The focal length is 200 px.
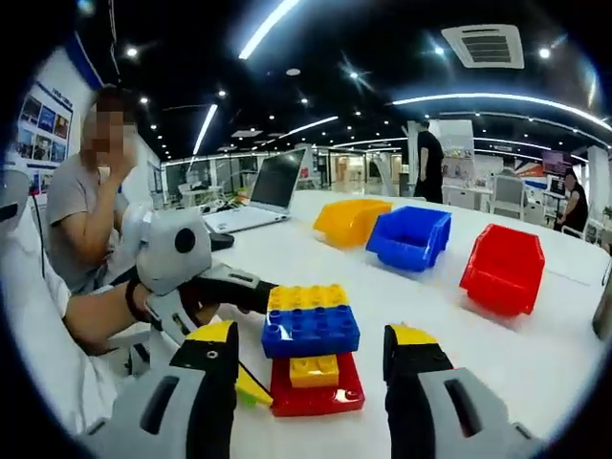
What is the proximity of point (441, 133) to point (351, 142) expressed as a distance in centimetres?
244.2

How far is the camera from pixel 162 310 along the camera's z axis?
12.1 cm

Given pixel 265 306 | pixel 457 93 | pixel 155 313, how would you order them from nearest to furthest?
pixel 155 313 < pixel 265 306 < pixel 457 93

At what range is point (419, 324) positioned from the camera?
0.596 feet

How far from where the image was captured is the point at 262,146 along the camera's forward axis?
5257mm

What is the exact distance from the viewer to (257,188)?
0.879 metres

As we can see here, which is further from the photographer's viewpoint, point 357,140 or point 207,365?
point 357,140

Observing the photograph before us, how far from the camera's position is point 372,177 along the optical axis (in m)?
4.717

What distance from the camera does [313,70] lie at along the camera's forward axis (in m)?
2.457

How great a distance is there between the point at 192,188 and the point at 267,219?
5.334 metres

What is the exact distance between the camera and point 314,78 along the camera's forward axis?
8.955ft

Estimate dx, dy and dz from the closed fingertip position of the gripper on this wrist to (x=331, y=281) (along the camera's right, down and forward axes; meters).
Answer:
(0.020, 0.019, 0.164)

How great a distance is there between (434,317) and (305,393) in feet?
0.551

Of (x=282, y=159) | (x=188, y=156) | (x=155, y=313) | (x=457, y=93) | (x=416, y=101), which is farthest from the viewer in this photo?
(x=188, y=156)

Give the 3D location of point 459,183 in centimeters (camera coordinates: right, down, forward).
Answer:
(261.6, -84.5, 275.4)

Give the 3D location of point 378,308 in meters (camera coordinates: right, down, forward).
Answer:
(0.082, 0.093, 0.221)

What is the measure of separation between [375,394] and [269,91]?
4.154 meters

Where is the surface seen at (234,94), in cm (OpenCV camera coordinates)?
(-144.6, -262.4, 299.9)

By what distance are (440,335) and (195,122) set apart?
547.0 cm

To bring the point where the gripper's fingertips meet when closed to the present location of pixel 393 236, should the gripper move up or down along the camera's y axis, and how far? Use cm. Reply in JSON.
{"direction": "up", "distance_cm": 4.5}

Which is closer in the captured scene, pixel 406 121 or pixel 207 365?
pixel 207 365

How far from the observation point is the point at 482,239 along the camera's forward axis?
7.71 inches

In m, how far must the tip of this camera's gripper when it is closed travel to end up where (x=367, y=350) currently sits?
0.079

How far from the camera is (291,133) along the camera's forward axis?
16.474ft

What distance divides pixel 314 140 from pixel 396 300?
18.144 feet

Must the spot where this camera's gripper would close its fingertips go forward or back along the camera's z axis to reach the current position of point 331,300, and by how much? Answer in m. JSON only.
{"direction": "forward", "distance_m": 0.022}

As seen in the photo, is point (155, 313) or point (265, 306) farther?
point (265, 306)
